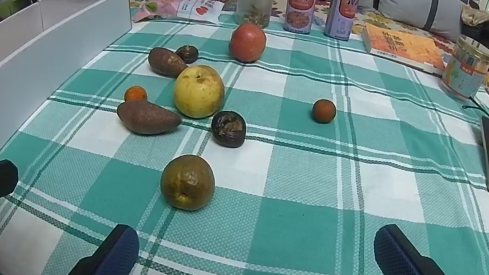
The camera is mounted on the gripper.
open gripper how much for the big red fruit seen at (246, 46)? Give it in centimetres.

6 centimeters

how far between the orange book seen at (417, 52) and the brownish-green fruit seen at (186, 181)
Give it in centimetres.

62 centimeters

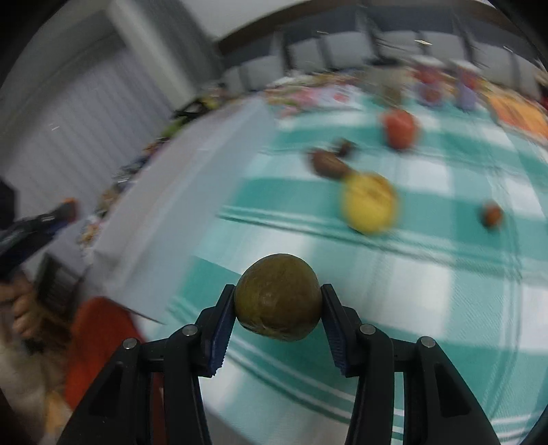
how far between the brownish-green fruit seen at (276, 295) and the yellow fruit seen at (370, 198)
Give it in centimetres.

15 centimeters

